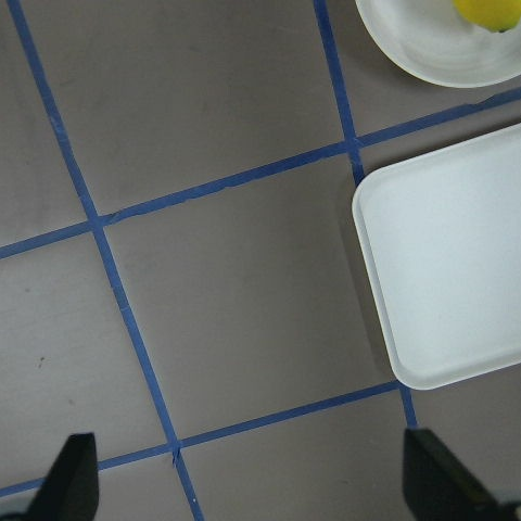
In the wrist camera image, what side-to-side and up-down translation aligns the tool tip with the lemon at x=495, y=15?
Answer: 19.9 cm right and 21.5 cm up.
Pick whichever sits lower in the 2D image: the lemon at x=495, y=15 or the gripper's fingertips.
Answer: The gripper's fingertips.
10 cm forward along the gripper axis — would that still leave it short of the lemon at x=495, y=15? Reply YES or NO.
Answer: YES.
